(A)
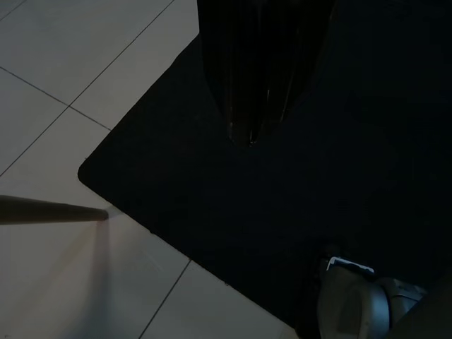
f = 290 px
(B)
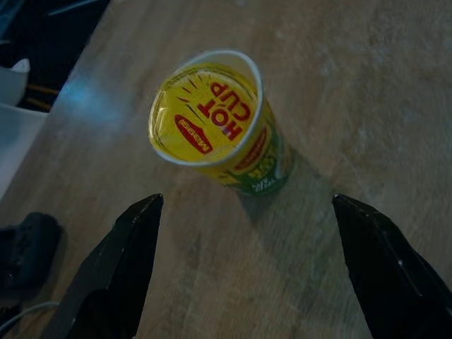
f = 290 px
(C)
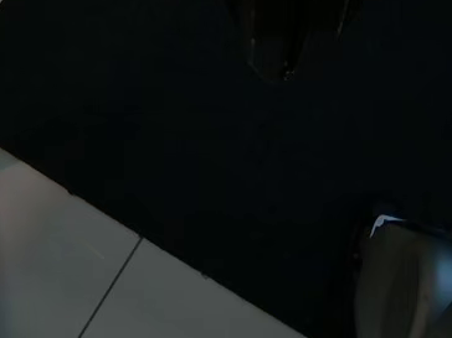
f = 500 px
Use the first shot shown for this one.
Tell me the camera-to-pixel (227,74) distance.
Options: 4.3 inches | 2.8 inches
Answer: 2.8 inches
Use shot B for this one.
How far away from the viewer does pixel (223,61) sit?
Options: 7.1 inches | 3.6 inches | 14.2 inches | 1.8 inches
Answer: 7.1 inches
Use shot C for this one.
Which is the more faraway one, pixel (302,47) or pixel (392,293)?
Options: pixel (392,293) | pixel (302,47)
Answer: pixel (392,293)
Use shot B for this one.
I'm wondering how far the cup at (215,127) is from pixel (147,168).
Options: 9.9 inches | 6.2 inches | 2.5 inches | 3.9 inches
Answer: 6.2 inches
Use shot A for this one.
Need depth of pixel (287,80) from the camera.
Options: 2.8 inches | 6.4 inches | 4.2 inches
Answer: 2.8 inches
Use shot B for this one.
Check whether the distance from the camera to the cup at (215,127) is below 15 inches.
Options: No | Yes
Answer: Yes
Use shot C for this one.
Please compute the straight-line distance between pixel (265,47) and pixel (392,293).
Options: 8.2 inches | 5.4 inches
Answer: 8.2 inches
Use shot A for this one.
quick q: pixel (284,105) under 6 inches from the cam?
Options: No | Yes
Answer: Yes
